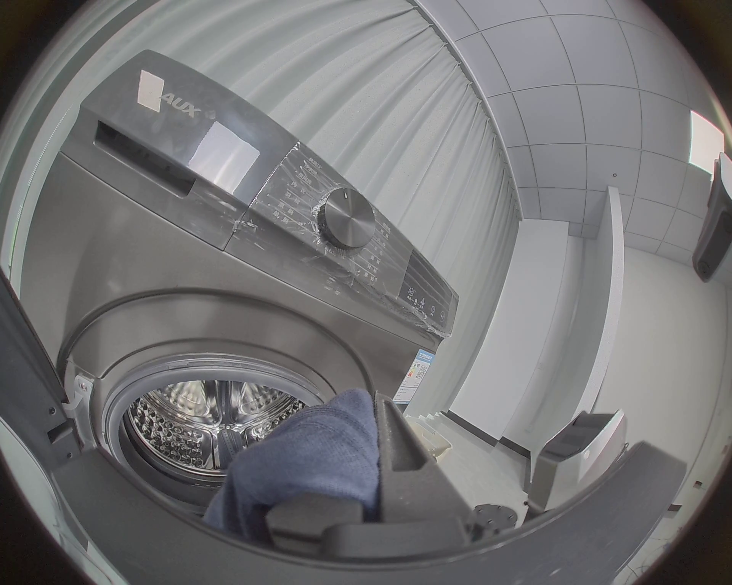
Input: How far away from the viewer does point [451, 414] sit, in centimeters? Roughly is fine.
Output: 200 cm
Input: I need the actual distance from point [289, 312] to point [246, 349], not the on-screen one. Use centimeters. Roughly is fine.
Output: 6 cm
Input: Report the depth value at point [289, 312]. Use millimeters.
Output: 183 mm
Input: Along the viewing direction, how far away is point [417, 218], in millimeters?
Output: 1057 mm
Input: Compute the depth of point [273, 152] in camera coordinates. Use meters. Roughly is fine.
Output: 0.14 m
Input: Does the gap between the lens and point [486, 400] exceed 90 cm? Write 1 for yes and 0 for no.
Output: 1
